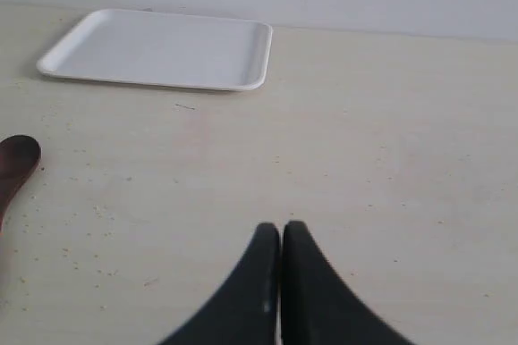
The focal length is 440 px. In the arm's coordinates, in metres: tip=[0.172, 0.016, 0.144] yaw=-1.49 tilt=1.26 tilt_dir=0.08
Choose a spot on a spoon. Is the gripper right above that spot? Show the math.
Spoon: at (16, 164)
Where the gripper would land: below the picture
Error right in the picture ≈ -0.218 m
Error up in the picture ≈ 0.206 m
Picture right, in the arm's axes = (cos(yaw), sin(yaw)) = (cos(-1.49), sin(-1.49)) = (0.081, -0.997)
Picture up, in the arm's axes = (-sin(yaw), cos(yaw)) = (0.997, 0.081)
Move = error right · picture right + error up · picture up = -0.218 · (0.081, -0.997) + 0.206 · (0.997, 0.081) = (0.188, 0.234) m
New position = tip + move = (0.172, 0.016) + (0.188, 0.234) = (0.360, 0.250) m
Length of the move = √(0.188² + 0.234²) = 0.300 m
Lined up (within 0.02 m)? 0.300 ≥ 0.02, so no
